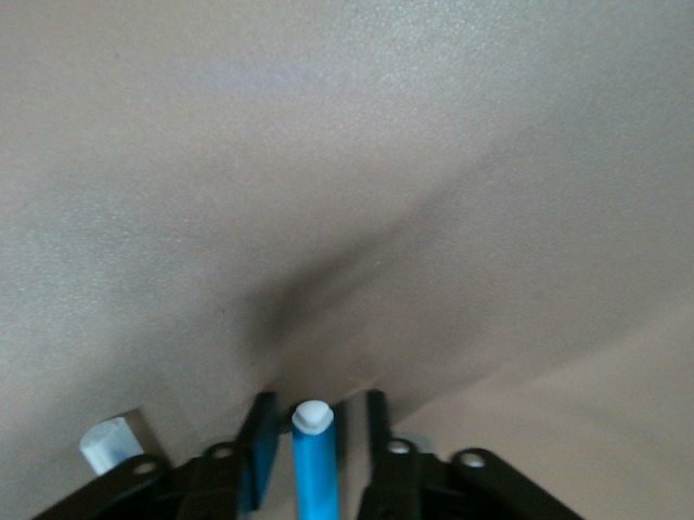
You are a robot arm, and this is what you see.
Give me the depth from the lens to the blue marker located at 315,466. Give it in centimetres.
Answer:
15.1cm.
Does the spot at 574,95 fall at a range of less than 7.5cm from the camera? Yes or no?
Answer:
No.
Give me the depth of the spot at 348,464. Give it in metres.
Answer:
0.169m.
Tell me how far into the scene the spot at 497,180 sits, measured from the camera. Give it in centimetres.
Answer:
13.9cm.
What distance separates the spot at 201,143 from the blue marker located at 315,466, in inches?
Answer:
4.6in.
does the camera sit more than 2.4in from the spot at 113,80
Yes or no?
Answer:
Yes.
